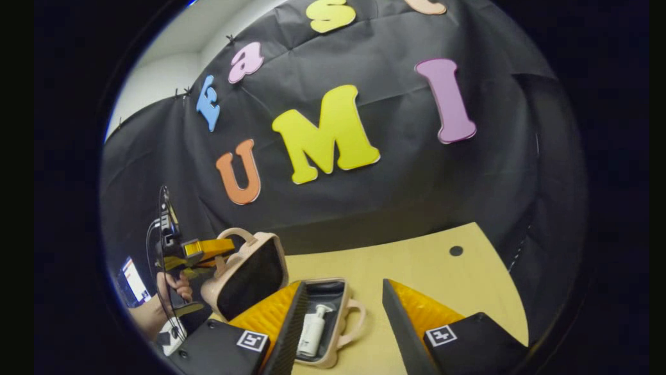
[request] Say how far point [449, 85] is from the pump bottle at [312, 332].
[reply] 92.4 cm
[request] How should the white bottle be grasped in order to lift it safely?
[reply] Gently around its body, avoiding the pump.
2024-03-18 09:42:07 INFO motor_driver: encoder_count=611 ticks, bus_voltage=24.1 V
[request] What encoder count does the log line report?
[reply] 611 ticks
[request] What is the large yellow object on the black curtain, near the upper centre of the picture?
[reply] A letter M.
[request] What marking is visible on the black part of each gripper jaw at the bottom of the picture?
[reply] Each one bears a square black-and-white fiducial-style marker.
